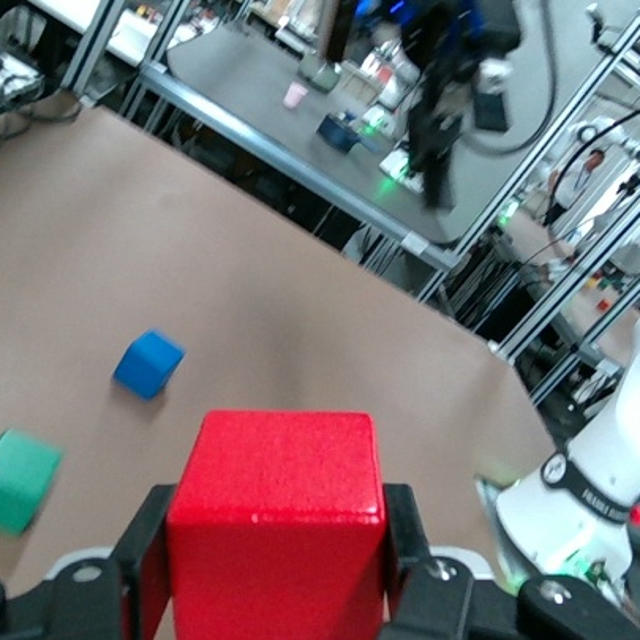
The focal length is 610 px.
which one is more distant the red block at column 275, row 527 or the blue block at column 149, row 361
The blue block.
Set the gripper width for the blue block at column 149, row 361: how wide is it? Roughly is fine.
5 cm.
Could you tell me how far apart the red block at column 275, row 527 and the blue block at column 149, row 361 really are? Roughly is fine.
56 cm.
